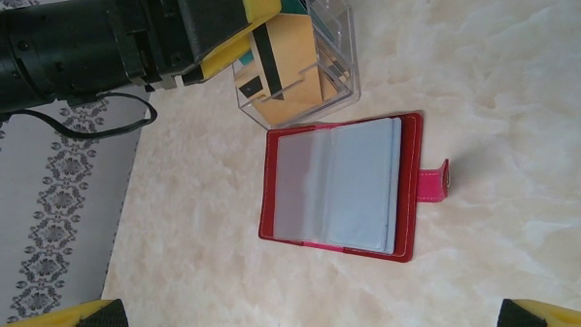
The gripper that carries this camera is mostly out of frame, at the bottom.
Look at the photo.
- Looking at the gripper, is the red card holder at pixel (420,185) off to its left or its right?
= right
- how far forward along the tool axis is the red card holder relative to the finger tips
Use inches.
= 6.3
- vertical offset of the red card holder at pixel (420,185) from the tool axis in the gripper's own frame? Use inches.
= 1.8 down
